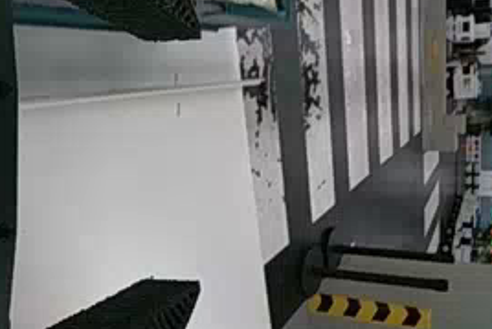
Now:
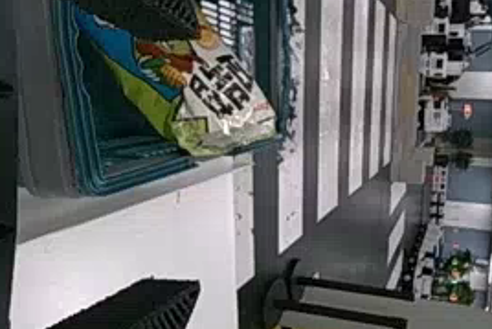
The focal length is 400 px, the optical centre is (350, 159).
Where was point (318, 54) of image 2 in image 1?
[338, 18]
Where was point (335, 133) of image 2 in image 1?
[361, 99]
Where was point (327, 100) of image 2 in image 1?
[351, 65]
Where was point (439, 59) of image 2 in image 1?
[466, 22]
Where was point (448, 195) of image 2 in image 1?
[483, 165]
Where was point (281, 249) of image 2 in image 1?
[314, 217]
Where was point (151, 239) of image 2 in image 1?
[150, 151]
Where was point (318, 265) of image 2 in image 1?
[354, 234]
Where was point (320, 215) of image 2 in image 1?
[352, 184]
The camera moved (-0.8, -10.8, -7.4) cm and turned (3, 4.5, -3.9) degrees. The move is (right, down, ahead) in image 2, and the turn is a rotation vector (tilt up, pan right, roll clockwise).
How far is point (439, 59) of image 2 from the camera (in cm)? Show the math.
Same point in image 1: (466, 22)
Lens distortion: small
With the camera's turn undone = (466, 22) rotated by (-3, -4.5, 3.9) degrees = (439, 54)
Shift in y = 54 - 59 = -5 px, too small to triangulate
Depth by eye ~ 893.4 cm
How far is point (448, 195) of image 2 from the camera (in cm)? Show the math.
Same point in image 1: (483, 165)
Lens distortion: small
With the camera's turn undone = (483, 165) rotated by (-3, -4.5, 3.9) degrees = (448, 193)
Shift in y = 193 - 195 = -2 px, too small to triangulate
Depth by eye ~ 1497.5 cm
